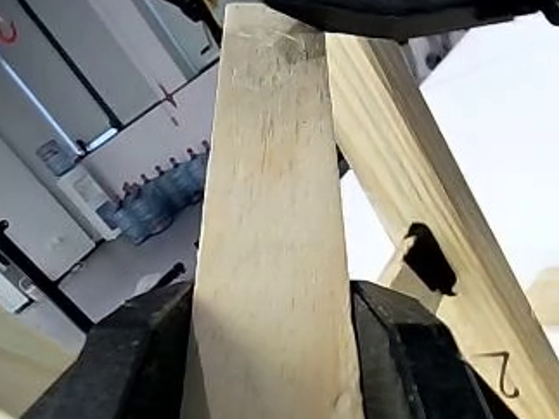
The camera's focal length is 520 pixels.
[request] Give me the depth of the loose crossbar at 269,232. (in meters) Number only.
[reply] 0.102
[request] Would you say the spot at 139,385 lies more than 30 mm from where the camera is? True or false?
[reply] True
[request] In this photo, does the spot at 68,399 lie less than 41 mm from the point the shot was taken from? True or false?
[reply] False
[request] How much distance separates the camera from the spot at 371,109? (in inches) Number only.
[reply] 8.3
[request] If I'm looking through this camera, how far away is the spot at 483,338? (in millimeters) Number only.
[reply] 226
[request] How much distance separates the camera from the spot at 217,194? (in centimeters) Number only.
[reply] 10.9
